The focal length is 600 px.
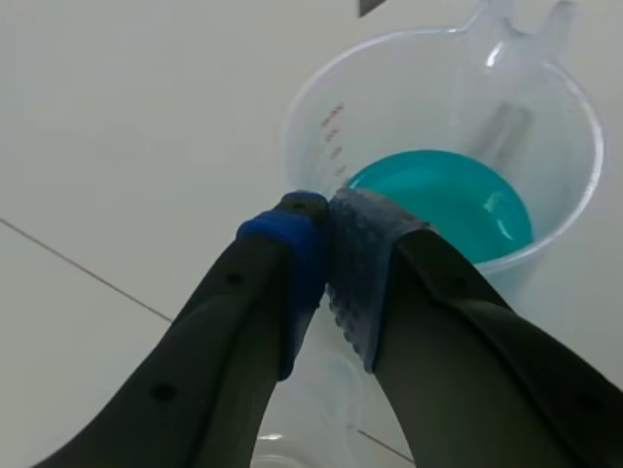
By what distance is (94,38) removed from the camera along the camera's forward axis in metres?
0.356

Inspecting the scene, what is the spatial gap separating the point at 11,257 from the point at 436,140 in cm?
21.3

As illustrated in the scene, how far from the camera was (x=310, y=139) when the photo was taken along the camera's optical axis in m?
0.220

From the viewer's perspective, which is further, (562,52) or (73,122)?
(73,122)

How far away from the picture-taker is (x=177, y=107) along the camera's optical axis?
1.050 ft

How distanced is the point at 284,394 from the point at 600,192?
0.157m

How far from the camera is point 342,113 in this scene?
8.99 inches

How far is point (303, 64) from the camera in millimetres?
320

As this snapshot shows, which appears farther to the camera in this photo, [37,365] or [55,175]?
[55,175]

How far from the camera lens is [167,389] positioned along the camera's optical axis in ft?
0.232

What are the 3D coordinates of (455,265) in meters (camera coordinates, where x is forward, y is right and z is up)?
(0.099, 0.023, -0.005)

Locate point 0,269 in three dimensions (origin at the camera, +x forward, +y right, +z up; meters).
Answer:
(0.289, -0.155, -0.018)

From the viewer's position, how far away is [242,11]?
13.62 inches

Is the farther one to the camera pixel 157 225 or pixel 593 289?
pixel 157 225

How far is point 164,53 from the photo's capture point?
0.340 m

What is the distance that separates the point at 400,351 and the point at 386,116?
149 mm

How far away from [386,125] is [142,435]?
195 mm
